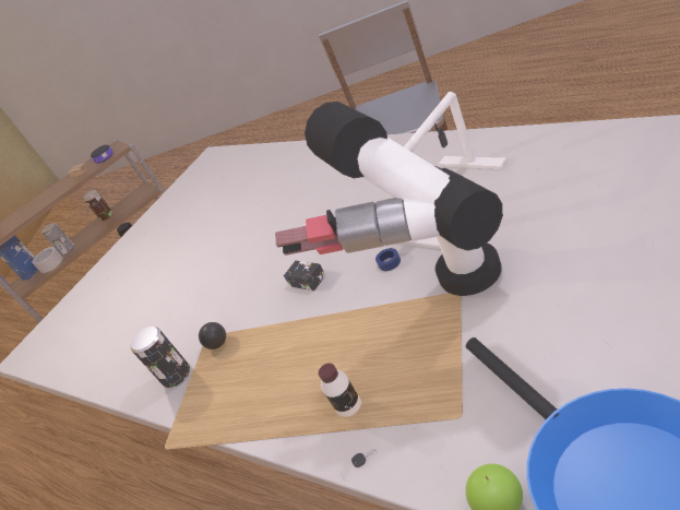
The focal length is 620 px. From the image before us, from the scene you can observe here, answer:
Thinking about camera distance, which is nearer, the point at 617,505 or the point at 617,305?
the point at 617,505

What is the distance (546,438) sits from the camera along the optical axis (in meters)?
0.83

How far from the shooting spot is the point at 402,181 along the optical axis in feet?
2.89

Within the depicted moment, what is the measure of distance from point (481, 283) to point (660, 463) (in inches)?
16.35

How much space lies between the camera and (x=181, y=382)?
1.25 m

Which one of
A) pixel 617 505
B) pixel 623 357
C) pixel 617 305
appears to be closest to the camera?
pixel 617 505

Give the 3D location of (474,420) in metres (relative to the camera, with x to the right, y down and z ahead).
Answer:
(0.202, 0.250, 0.936)

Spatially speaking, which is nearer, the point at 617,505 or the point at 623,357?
the point at 617,505

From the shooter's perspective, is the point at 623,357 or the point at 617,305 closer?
the point at 623,357

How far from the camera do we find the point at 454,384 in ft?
3.27

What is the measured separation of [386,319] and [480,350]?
0.26 m

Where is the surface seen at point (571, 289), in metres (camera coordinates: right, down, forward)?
(0.391, 0.059, 1.050)

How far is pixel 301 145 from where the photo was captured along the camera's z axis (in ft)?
6.04

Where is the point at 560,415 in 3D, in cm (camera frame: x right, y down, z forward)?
(30.0, 21.8, 84.6)

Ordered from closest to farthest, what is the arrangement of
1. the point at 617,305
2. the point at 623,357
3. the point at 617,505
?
the point at 617,505
the point at 623,357
the point at 617,305

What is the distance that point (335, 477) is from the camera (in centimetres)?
95.5

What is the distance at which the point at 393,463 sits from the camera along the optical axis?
3.068 feet

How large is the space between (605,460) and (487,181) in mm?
697

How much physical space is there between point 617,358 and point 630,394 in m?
0.10

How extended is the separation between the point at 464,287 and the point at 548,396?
26.0 centimetres

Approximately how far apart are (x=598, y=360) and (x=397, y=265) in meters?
0.45

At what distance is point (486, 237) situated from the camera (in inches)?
34.72

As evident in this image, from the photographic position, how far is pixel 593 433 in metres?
0.85
